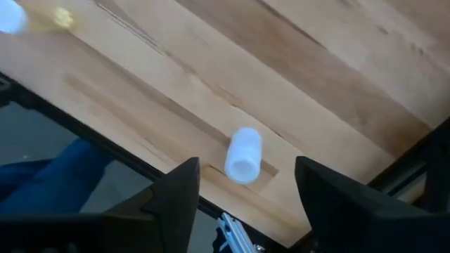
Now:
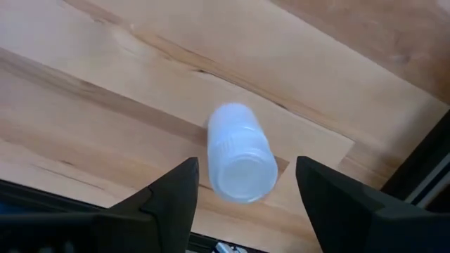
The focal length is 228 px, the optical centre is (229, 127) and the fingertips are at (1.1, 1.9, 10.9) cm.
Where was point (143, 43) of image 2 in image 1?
[204, 84]
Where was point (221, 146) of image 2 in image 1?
[235, 151]
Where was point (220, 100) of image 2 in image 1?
[242, 123]
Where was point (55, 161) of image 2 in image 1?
[142, 138]
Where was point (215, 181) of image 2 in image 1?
[227, 170]
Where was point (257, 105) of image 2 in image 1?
[263, 131]
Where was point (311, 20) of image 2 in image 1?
[304, 89]
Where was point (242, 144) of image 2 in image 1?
[244, 152]
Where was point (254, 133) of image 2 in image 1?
[252, 148]
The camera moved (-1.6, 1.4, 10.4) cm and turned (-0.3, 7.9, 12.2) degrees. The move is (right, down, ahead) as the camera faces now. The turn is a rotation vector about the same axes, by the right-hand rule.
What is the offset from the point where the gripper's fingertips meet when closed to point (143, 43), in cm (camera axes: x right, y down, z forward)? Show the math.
In image 1: (204, 84)
Lens distortion: small
Corrected for the turn = (204, 84) rotated by (0.3, -7.9, -12.2) degrees = (163, 91)
Shift in y = 91 - 43 = 48 px
Pixels from centre = 91 - 127 = -36 px
Depth = (focal length * move down - pixels from centre * move ahead) / shift = (228 * 1.4 - (-36) * 10.4) / 48 = (319.2 - (-374.4)) / 48 = 693.6 / 48 = 14.5 cm
Right of the camera = (x - centre x) * depth / focal length = (143 - 229) * 14.5 / 228 = -5.5 cm
Down from the camera = (y - centre y) * depth / focal length = (43 - 127) * 14.5 / 228 = -5.3 cm
Offset = (right, down, depth) - fingertips = (-5.5, -5.3, 14.5) - (1.1, 1.9, 10.9) = (-6.6, -7.2, 3.6) cm
Between the fingers? no
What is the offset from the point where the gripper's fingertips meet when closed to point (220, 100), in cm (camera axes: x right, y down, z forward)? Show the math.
In image 1: (242, 123)
Lens distortion: small, but the point shifts too little to triangulate reliably
Depth ≈ 15.4 cm
Right of the camera = (x - centre x) * depth / focal length = (220 - 229) * 15.4 / 228 = -0.6 cm
Down from the camera = (y - centre y) * depth / focal length = (100 - 127) * 15.4 / 228 = -1.8 cm
Offset = (right, down, depth) - fingertips = (-0.6, -1.8, 15.4) - (1.1, 1.9, 10.9) = (-1.7, -3.7, 4.5) cm
Between the fingers? no
